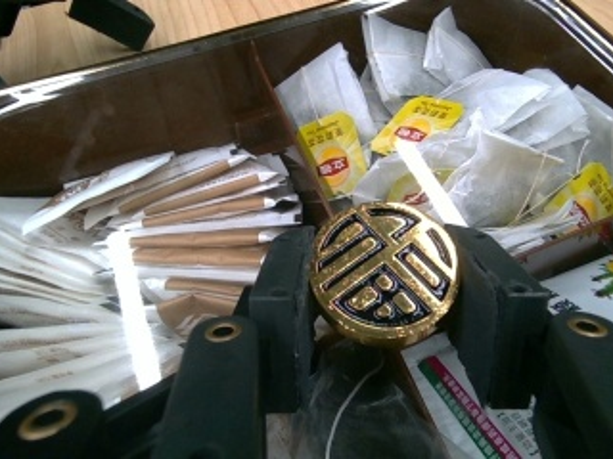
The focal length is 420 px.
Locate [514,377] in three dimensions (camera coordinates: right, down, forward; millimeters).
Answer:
(37, 27, 71)

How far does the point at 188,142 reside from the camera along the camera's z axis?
19.7cm

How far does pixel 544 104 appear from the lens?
146 mm

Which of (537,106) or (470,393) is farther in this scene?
(537,106)

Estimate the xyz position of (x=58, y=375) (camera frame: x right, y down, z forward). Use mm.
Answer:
(-64, 38, 114)

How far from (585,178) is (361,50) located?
105mm

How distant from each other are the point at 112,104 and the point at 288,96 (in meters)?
0.07

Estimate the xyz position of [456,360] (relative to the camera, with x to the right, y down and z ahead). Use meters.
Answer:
(0.050, 0.044, 0.134)

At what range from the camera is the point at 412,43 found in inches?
7.04

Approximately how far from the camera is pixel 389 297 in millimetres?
84

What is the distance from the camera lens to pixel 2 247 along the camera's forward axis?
0.14 meters

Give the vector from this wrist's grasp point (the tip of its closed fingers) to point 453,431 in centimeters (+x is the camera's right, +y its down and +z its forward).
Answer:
(2.3, 5.1, 0.3)

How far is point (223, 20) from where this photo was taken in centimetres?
27.8

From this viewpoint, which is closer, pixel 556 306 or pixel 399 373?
pixel 399 373

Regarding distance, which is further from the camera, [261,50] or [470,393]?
[261,50]

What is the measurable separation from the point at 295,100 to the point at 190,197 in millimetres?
62

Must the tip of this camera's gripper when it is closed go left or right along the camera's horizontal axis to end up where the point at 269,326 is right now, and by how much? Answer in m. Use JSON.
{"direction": "left", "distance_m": 0.025}

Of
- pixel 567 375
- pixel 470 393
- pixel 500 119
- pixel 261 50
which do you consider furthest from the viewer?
pixel 261 50

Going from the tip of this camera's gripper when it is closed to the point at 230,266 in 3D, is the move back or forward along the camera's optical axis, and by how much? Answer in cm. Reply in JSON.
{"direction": "forward", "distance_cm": 1.9}

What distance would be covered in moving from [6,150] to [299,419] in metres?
0.15

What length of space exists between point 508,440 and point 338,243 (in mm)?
68

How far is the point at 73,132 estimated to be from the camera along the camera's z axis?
17.2 centimetres

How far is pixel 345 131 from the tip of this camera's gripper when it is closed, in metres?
0.07

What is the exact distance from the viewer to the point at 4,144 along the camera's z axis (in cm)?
16.4

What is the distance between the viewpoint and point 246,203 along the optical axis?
0.15m

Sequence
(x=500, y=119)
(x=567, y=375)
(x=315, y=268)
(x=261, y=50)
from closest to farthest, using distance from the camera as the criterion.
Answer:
(x=567, y=375) < (x=315, y=268) < (x=500, y=119) < (x=261, y=50)

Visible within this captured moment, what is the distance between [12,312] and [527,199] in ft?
0.54
